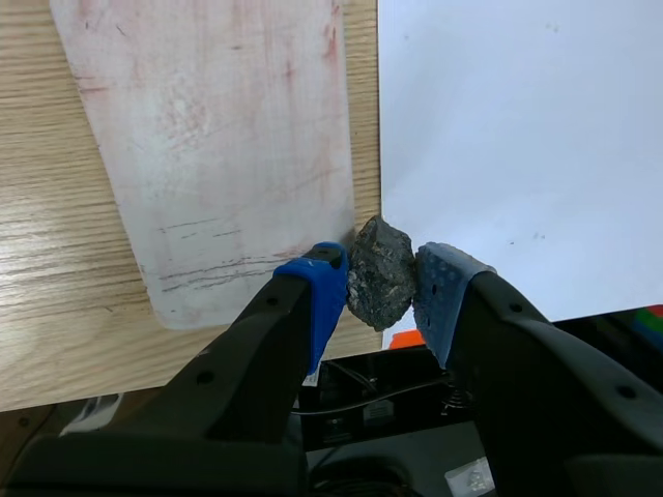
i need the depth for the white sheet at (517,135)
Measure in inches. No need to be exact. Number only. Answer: 5
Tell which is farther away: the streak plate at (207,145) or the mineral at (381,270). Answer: mineral
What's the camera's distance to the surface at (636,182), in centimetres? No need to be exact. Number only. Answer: 14
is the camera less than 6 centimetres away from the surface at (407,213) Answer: no
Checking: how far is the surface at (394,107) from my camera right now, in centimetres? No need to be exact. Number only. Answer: 11
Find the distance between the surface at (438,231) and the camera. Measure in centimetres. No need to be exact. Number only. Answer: 13
